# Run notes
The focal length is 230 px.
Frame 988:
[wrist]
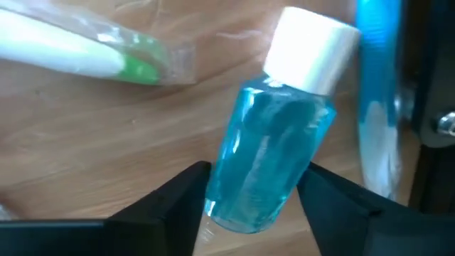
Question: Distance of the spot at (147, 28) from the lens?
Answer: 3 in

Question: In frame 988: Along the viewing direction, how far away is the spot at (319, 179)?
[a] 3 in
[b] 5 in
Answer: [a] 3 in

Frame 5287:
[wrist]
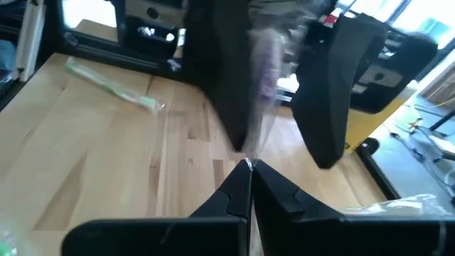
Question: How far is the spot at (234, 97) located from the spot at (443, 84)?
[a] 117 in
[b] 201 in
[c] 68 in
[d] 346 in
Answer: [b] 201 in

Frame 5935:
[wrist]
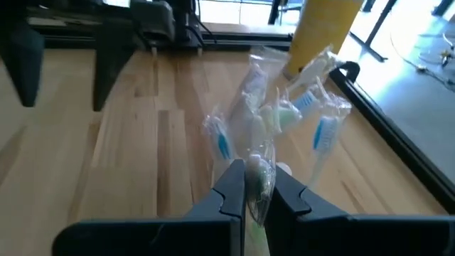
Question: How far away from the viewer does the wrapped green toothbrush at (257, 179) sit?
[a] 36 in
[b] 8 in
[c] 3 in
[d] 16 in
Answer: [c] 3 in

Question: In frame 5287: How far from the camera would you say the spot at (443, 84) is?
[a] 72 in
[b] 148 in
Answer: [b] 148 in

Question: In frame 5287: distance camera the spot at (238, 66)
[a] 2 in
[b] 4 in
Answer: [b] 4 in

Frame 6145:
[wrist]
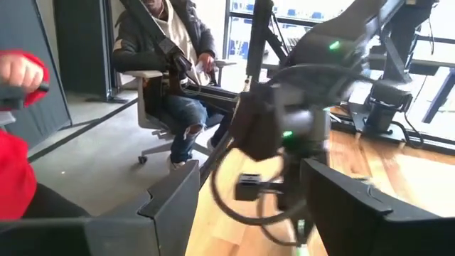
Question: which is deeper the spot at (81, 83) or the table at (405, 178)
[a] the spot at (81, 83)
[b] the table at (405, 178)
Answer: [a] the spot at (81, 83)

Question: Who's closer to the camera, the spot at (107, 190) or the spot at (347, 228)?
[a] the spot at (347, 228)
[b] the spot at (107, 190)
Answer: [a] the spot at (347, 228)

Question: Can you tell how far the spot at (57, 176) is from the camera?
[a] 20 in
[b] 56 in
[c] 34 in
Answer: [b] 56 in

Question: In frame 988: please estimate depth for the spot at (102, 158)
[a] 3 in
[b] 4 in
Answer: [b] 4 in

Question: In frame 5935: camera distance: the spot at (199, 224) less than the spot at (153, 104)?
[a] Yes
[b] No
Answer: [a] Yes

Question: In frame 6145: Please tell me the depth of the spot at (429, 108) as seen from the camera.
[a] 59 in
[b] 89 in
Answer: [b] 89 in

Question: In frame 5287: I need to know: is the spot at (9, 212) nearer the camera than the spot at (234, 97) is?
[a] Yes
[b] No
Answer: [b] No

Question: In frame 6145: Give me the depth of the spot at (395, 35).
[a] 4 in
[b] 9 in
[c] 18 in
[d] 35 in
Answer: [c] 18 in

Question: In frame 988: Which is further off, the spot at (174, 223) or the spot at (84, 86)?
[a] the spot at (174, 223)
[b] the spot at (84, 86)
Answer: [b] the spot at (84, 86)

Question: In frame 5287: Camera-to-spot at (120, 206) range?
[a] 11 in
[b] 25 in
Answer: [a] 11 in

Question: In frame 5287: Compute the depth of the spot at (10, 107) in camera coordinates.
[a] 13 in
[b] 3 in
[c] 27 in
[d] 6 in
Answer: [a] 13 in

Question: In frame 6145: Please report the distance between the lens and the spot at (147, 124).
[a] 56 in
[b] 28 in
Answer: [a] 56 in

